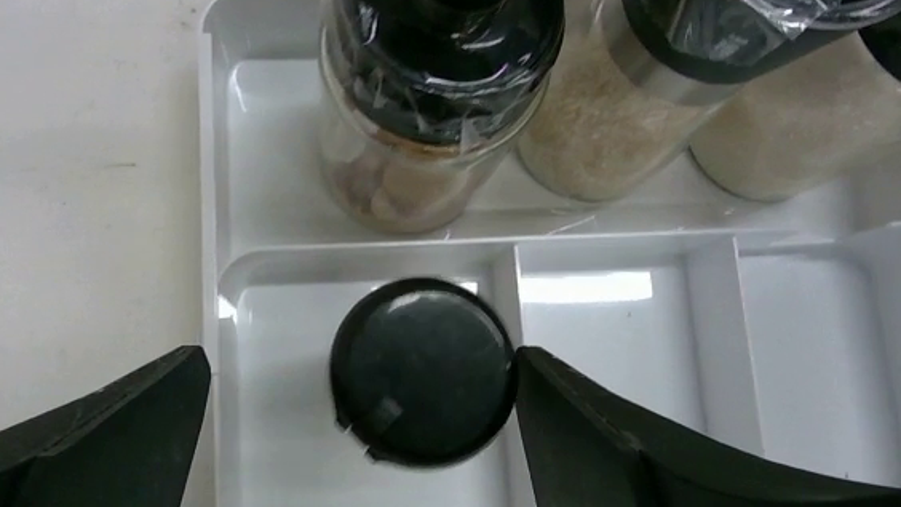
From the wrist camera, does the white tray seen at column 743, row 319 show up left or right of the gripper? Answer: Hmm, right.
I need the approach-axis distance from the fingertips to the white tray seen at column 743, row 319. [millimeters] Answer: Roughly 49 millimeters.
